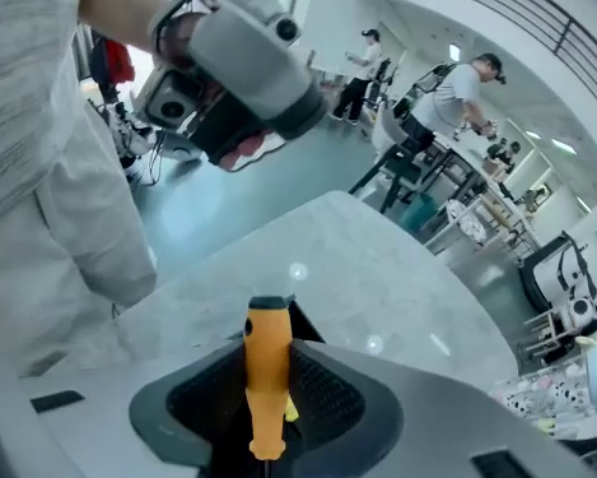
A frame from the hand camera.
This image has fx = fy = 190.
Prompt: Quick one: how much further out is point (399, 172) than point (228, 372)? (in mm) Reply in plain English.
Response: Subtracting the depth of point (228, 372) from that of point (399, 172) gives 1112 millimetres.

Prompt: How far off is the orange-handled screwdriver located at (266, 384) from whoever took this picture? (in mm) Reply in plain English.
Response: Measured from the camera, the orange-handled screwdriver located at (266, 384) is 92 millimetres away.

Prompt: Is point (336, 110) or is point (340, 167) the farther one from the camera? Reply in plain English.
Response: Of point (336, 110) and point (340, 167), the more remote from the camera is point (336, 110).

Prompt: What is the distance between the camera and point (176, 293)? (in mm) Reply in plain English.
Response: The distance between the camera and point (176, 293) comes out to 184 millimetres.

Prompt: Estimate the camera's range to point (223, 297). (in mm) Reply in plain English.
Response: The depth of point (223, 297) is 203 millimetres.

